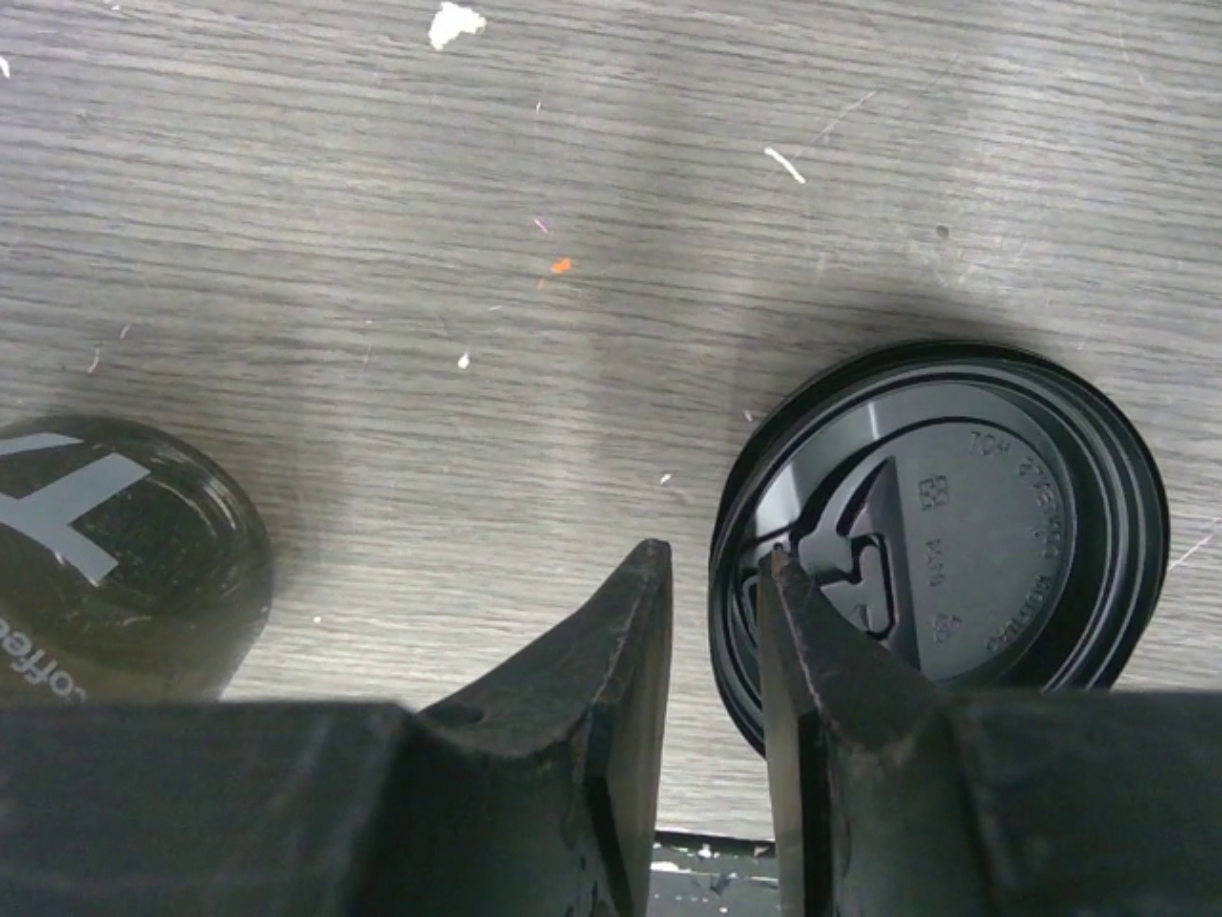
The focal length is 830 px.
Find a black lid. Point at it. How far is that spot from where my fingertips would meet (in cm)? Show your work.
Where the fingertips would meet: at (712, 569), depth: about 14.9 cm
Black lid: at (949, 476), depth: about 16.1 cm
Forward = object depth - fingertip depth = 16.1 - 14.9 = 1.2 cm
Right of the fingertips: about 4.6 cm
Down from the fingertips: about -1.7 cm
Total distance = sqrt(forward^2 + right^2 + down^2) = sqrt(1.2^2 + 4.6^2 + (-1.7)^2) = 5.0 cm
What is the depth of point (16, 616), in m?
0.115
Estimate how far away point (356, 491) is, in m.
0.185
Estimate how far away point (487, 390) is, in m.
0.176
